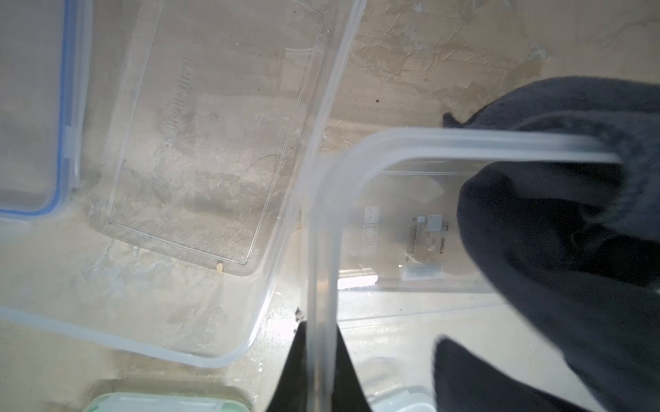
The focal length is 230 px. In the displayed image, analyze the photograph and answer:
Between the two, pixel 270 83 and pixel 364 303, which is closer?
pixel 270 83

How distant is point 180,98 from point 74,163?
91 millimetres

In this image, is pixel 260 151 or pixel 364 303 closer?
pixel 260 151

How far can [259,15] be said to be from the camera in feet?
0.556

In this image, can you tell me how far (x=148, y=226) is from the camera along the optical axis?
18.1 cm

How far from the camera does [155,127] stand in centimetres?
17.4

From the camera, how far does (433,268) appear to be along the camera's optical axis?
0.676ft

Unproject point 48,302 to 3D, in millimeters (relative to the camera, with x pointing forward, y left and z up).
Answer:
(180, 212, -76)

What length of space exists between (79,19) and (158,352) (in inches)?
9.53

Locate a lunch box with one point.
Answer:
[446,141]

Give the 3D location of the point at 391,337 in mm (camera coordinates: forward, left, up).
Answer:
(211, -66, -118)

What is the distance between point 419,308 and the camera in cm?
21.0

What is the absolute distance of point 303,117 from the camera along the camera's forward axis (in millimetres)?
182

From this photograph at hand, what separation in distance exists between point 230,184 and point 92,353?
0.172m

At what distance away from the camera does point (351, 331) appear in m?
0.206

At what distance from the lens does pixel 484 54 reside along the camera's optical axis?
0.626 feet

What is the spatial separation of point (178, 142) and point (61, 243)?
0.116m
